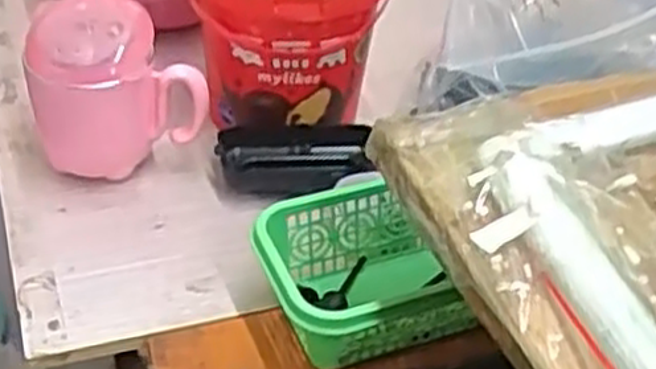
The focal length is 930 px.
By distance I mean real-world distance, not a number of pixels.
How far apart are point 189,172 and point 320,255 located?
0.130 m

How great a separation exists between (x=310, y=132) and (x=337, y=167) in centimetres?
3.5

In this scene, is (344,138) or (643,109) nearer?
(643,109)

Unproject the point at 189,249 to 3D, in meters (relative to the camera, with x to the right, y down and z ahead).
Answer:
(-0.085, 0.040, 0.563)

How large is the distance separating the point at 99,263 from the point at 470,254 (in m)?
0.256

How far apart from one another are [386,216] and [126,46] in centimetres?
18.6

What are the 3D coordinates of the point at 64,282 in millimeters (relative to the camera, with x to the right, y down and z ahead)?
(-154, 57, 534)

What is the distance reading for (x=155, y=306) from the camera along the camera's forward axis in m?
0.525

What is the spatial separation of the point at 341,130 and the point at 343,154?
1.7cm

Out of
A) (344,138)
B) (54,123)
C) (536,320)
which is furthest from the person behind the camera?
(344,138)

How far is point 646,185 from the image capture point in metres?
0.410

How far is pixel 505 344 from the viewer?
0.353 m

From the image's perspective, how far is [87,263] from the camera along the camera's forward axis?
54.6cm

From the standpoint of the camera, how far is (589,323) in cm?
33.6

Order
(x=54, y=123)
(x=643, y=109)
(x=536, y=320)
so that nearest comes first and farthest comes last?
(x=536, y=320)
(x=643, y=109)
(x=54, y=123)

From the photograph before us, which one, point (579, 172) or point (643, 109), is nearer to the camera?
point (579, 172)

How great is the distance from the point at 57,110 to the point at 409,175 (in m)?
0.249

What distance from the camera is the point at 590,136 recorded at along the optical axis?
42.1 centimetres

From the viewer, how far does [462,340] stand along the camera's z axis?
51.1 centimetres

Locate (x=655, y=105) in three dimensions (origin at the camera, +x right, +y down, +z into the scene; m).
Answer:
(0.154, -0.037, 0.442)

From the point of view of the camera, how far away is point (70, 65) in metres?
0.548

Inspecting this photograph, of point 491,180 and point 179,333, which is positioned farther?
point 179,333

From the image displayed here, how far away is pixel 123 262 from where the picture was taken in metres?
0.549
